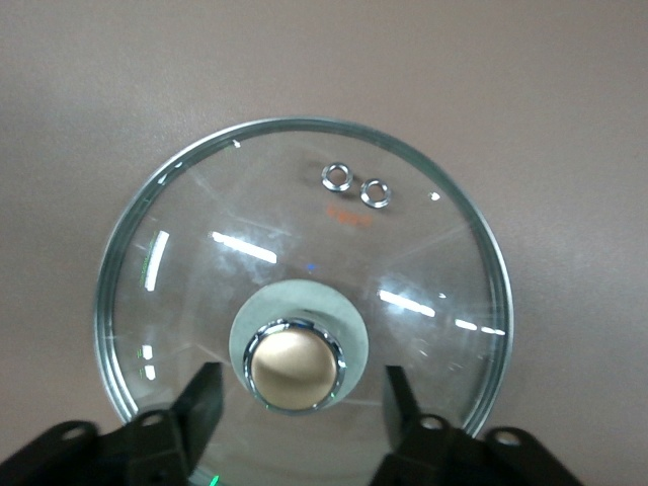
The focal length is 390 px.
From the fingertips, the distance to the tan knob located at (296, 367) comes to 1.2 cm.
